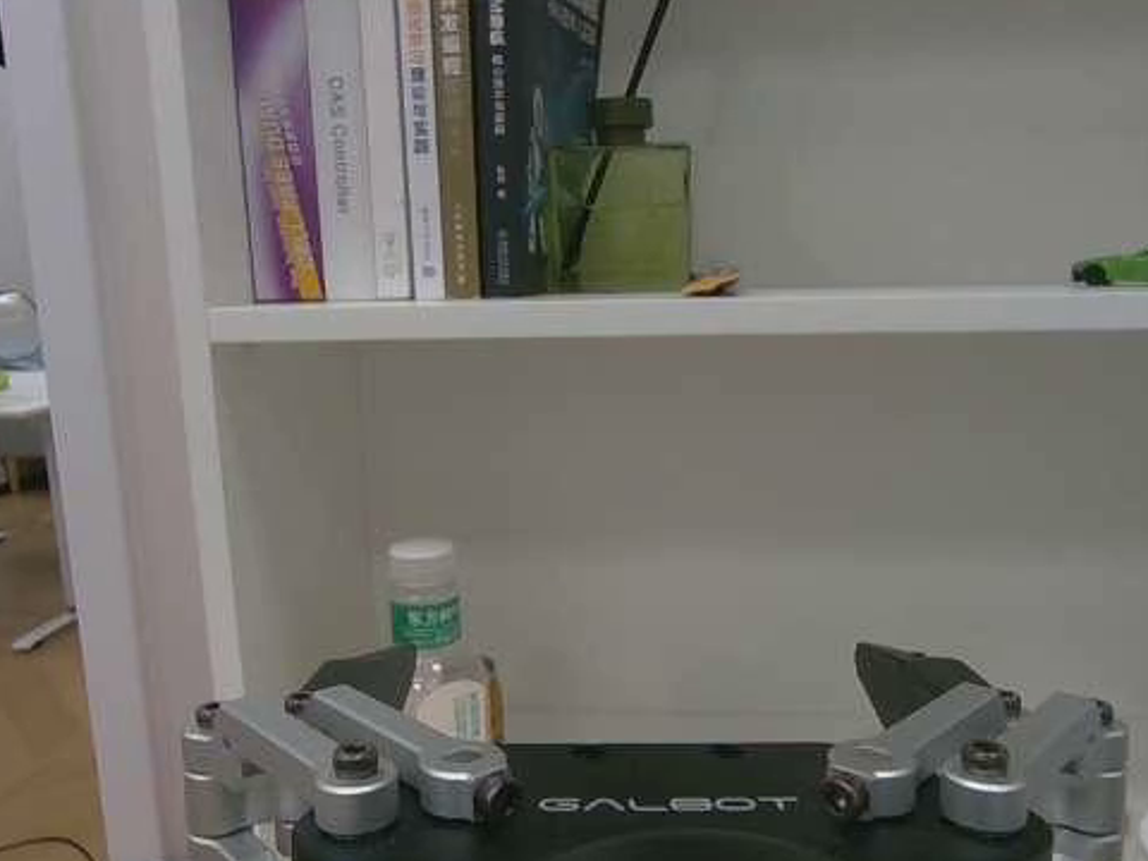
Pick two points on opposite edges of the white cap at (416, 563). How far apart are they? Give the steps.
True size ~ 3.6 cm
Edges: (391, 563), (455, 563)
Size in pixels = 455 - 391 = 64 px
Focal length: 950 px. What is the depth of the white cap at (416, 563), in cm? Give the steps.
Distance = focal length * true size / size in pixels = 950 * 3.6 / 64 = 53.4 cm
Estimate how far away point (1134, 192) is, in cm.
66.5
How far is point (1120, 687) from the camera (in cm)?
73.2
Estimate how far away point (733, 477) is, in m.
0.727
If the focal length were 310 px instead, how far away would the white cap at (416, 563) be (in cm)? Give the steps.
Distance = focal length * true size / size in pixels = 310 * 3.6 / 64 = 17.4 cm
